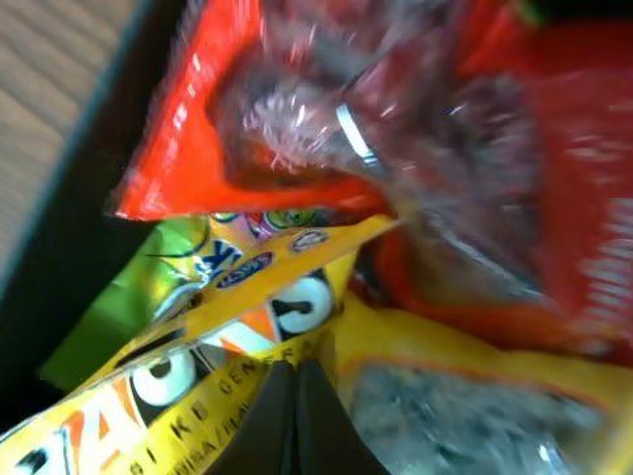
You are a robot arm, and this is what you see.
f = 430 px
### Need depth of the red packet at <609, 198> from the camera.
The camera is 88 millimeters from the red packet at <609, 198>.

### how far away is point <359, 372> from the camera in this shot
I'd say 109 millimeters.

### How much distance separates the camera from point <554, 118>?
I'd say 90 millimeters.

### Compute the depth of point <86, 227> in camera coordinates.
It's 108 millimeters away.

